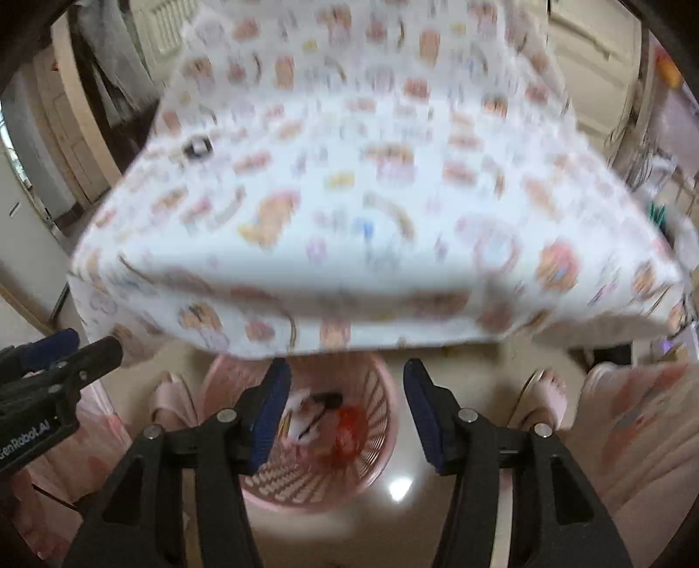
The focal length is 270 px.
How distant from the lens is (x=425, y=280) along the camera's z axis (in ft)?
0.379

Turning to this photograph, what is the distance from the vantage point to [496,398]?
1.454ft

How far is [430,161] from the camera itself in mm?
156

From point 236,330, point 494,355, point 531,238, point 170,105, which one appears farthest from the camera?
point 494,355

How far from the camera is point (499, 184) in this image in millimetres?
139

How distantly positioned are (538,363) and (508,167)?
1.655 ft

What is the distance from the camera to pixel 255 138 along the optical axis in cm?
20.7

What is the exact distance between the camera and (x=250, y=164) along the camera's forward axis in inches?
6.85

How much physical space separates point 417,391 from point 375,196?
0.321 feet

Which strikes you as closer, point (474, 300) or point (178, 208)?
point (474, 300)

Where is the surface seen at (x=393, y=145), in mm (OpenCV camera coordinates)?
(34, -109, 171)

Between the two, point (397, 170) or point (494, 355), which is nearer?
point (397, 170)

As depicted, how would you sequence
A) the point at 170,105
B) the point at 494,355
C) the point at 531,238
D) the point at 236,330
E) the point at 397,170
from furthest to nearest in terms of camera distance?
the point at 494,355
the point at 170,105
the point at 236,330
the point at 397,170
the point at 531,238

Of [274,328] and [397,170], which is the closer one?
[397,170]

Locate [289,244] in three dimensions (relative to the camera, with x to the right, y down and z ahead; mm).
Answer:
(-27, -23, 120)

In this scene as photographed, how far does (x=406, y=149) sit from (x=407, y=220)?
82 mm

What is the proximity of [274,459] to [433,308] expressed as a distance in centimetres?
38.3

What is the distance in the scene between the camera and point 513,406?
1.408 ft

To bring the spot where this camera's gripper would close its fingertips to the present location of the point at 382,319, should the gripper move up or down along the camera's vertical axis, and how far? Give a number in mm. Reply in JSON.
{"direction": "up", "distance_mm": 21}

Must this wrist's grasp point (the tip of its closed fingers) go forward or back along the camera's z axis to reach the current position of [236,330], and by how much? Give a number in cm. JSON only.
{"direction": "forward", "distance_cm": 6.3}

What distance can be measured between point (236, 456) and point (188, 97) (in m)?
0.375

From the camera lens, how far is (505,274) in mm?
108

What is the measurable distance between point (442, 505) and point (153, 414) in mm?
583

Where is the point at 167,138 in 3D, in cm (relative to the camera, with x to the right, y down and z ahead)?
(-25.0, -21.8, 26.2)

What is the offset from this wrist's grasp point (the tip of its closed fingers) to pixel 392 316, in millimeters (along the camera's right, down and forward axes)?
(26, -24, 30)

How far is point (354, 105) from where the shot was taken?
236mm

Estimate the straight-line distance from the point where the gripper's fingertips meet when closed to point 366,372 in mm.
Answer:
222
